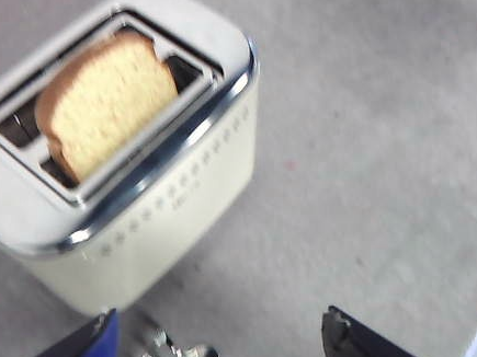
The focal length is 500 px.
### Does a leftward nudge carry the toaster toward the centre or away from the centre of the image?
away from the centre

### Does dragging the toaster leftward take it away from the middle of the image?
yes

